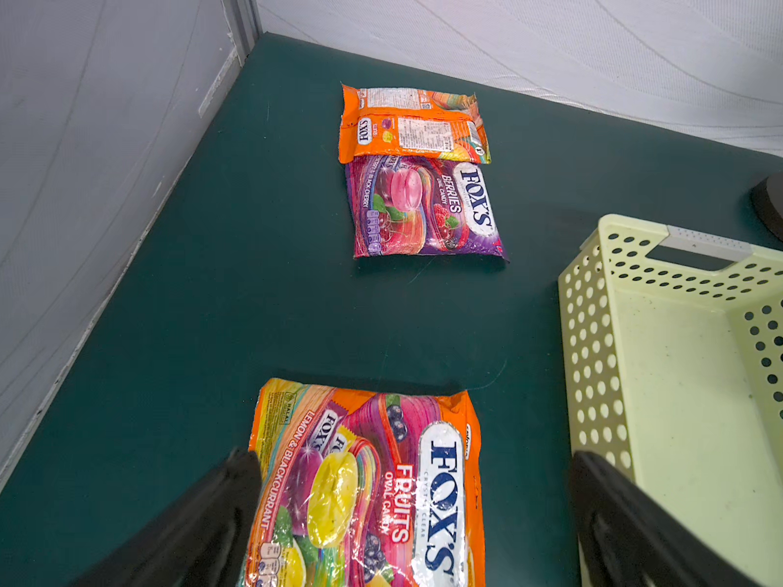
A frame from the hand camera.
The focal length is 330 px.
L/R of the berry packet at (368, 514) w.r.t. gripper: left
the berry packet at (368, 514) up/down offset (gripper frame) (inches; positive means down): 5
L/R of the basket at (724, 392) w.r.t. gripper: right
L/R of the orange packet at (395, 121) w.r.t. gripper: left
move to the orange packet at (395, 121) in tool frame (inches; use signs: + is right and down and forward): (-1, -3, 13)
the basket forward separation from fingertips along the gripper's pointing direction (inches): 7
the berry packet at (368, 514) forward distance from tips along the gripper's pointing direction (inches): 3
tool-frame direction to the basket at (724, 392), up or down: down
